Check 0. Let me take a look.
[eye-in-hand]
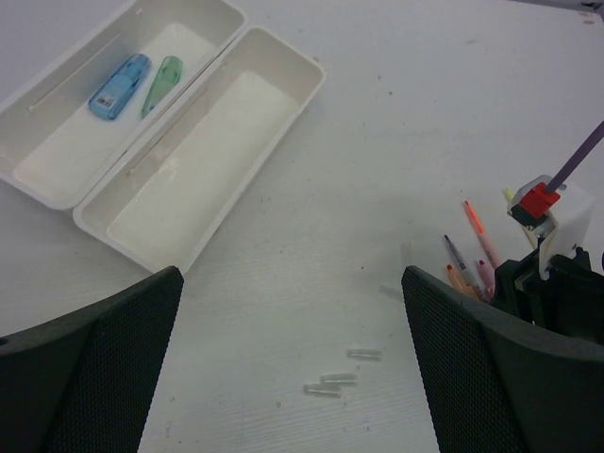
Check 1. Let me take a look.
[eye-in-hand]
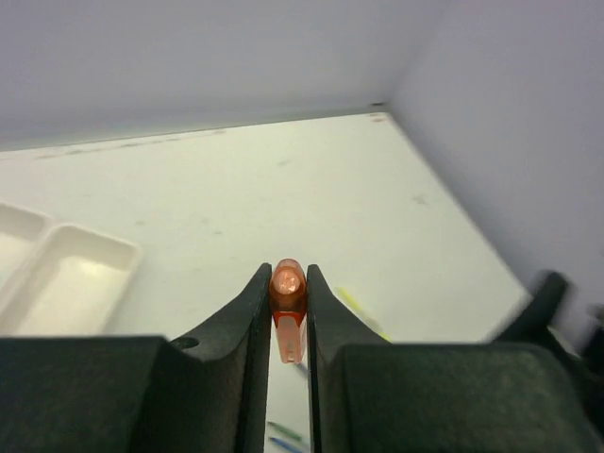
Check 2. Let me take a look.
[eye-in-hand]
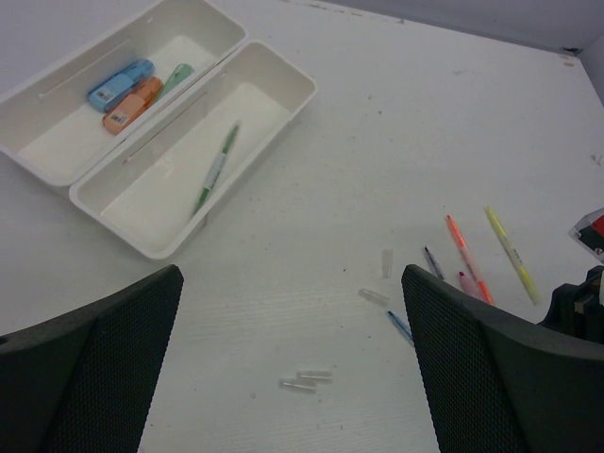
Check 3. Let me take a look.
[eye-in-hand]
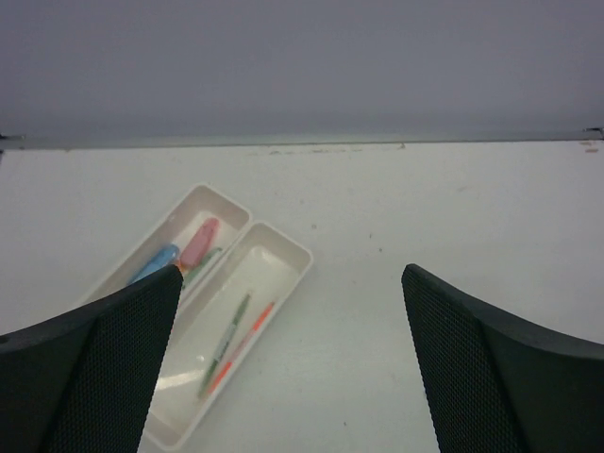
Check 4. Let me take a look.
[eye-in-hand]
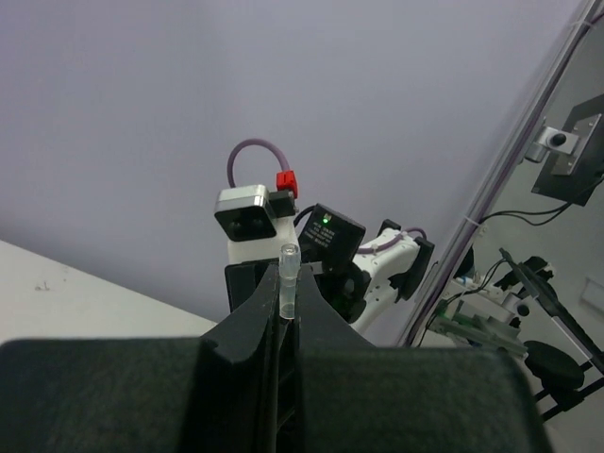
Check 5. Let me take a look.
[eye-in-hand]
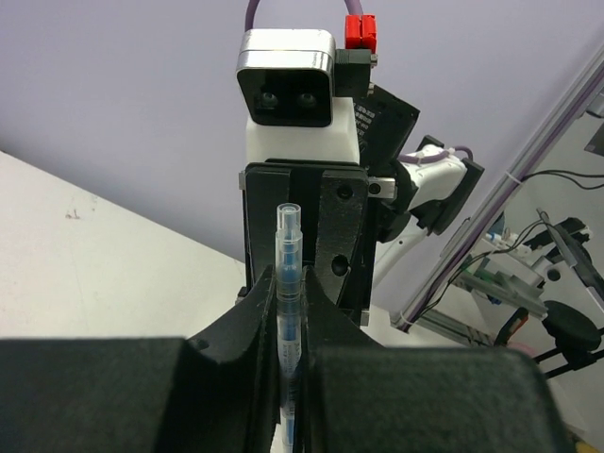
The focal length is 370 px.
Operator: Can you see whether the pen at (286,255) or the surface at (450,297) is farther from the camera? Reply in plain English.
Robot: Looks like the surface at (450,297).
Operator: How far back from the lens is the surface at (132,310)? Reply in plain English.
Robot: 589 millimeters.
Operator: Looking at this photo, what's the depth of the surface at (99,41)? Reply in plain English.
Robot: It's roughly 704 millimeters from the lens.
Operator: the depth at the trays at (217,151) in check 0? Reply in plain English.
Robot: Looks like 389 millimeters.
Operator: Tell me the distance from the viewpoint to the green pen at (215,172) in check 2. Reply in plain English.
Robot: It's roughly 399 millimeters from the lens.
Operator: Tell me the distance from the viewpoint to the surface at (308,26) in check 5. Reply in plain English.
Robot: That's 648 millimeters.
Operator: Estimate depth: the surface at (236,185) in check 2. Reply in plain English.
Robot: Around 400 millimeters.
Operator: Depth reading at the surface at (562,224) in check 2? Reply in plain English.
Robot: That's 559 millimeters.
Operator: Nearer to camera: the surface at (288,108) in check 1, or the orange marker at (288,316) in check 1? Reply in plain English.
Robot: The orange marker at (288,316) in check 1, it seems.
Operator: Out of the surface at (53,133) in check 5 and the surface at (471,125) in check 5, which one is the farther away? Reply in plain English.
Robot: The surface at (53,133) in check 5 lies farther out.
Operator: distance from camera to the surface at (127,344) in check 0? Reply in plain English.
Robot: Depth: 105 millimeters.
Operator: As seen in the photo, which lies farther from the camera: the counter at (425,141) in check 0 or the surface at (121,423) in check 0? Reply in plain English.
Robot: The counter at (425,141) in check 0 is the farther one.
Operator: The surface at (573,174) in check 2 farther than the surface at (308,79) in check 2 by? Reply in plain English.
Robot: Around 194 millimeters, I think.
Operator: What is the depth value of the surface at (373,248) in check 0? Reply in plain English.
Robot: Approximately 412 millimeters.
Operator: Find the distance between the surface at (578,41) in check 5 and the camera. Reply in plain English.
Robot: Approximately 612 millimeters.
